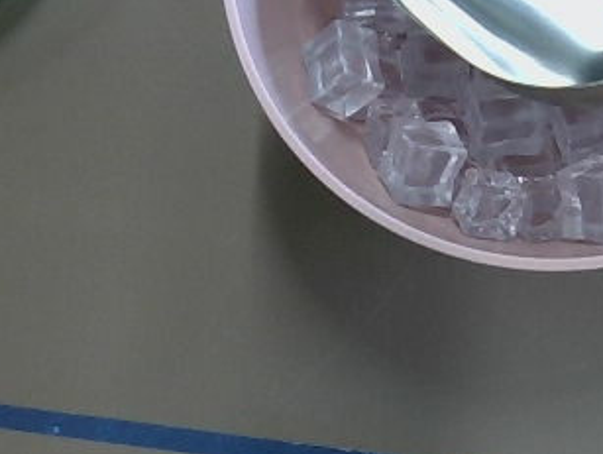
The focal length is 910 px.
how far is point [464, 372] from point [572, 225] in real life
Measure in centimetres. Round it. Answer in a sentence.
Point [572, 225] and point [464, 372] sit about 8 cm from each other.

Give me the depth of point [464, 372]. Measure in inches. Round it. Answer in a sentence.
Point [464, 372] sits 14 in from the camera.

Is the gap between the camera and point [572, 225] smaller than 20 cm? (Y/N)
N

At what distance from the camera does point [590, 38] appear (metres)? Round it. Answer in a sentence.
The distance between the lens and point [590, 38] is 0.26 m.

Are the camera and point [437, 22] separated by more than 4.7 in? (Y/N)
Y

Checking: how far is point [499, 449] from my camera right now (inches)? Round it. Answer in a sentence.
The z-distance from the camera to point [499, 449] is 13 in.

